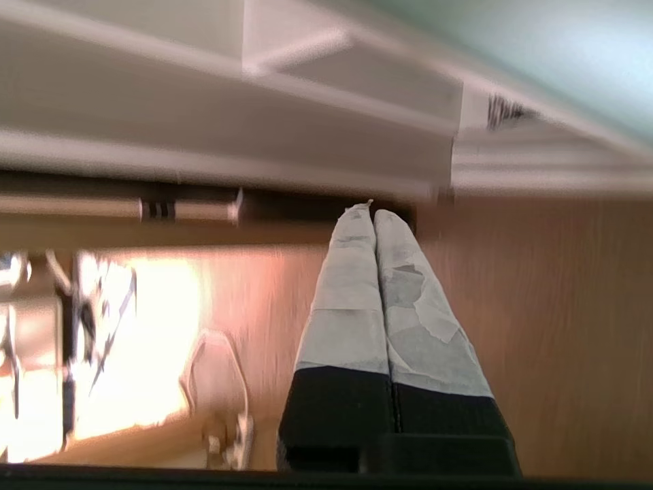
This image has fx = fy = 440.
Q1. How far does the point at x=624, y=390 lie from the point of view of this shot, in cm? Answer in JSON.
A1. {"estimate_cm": 69.3}

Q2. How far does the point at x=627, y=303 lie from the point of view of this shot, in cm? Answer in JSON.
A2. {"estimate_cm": 69.0}

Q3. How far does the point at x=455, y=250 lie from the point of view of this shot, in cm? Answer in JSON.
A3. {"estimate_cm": 93.0}

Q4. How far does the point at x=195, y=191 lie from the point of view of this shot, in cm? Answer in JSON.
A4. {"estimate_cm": 72.3}

